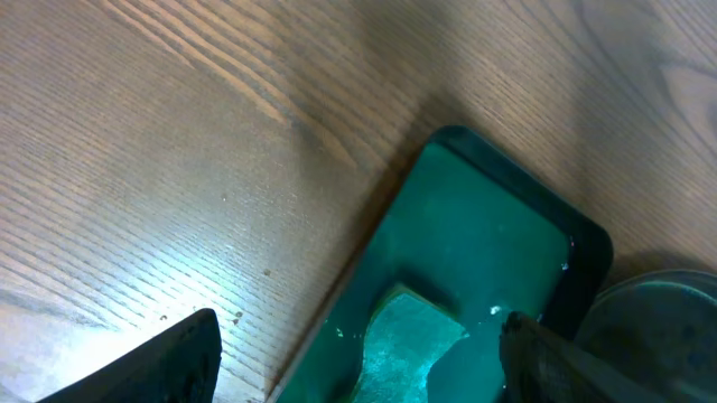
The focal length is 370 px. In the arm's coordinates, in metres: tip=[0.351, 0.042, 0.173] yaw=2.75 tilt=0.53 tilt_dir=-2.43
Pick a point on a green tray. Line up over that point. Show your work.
Green tray: pixel (484, 242)
Spot straight below the gripper: (295, 249)
Error right in the image ≈ 0.159 m
Error up in the image ≈ 0.005 m
Image right, in the arm's axes = (cos(yaw), sin(yaw)) = (cos(2.75), sin(2.75)) = (-0.924, 0.382)
Image up, in the arm's axes = (-sin(yaw), cos(yaw)) = (-0.382, -0.924)
Move = error right × image right + error up × image up = 0.159 × (-0.924, 0.382) + 0.005 × (-0.382, -0.924) = (-0.149, 0.056) m
Goal = tip + move = (0.351, 0.042) + (-0.149, 0.056) = (0.202, 0.098) m
Distance to move = √((-0.149)² + 0.056²) = 0.159 m
Lined up before moving (within 0.02 m)? 0.159 ≥ 0.02, so no
